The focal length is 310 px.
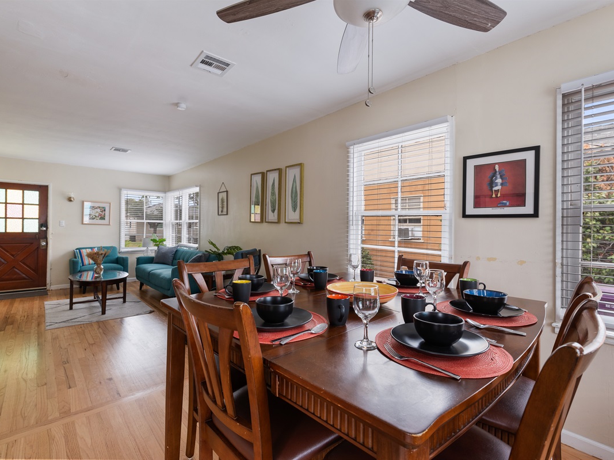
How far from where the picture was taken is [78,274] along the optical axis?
15.5ft

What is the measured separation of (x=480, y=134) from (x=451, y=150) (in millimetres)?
213

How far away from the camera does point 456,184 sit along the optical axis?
2.27m

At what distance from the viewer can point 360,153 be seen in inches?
116

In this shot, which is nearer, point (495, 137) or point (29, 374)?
point (495, 137)

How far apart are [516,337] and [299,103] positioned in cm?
271

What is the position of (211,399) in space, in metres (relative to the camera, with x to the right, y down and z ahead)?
(-0.35, 0.62, 1.11)

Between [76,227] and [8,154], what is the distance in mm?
1613

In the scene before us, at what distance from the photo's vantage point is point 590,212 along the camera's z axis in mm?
1743

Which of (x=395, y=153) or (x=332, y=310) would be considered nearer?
(x=332, y=310)

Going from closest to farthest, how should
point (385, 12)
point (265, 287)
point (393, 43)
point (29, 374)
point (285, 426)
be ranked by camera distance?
point (285, 426), point (385, 12), point (265, 287), point (393, 43), point (29, 374)

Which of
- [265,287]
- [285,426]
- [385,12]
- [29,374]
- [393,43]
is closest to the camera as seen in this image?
[285,426]

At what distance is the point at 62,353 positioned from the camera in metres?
2.92

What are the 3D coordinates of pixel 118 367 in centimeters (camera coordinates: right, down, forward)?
(-165, 120, 267)

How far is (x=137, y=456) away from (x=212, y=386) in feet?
3.59

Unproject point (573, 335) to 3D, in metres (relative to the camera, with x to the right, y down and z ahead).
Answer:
(0.73, 0.29, 0.84)

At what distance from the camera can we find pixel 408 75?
8.10ft

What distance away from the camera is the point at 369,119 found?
2856mm

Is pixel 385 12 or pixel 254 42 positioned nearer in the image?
pixel 385 12

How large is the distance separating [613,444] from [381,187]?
7.06 feet

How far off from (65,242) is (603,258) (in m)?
7.70

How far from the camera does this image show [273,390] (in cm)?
86

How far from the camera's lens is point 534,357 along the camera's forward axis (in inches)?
56.4
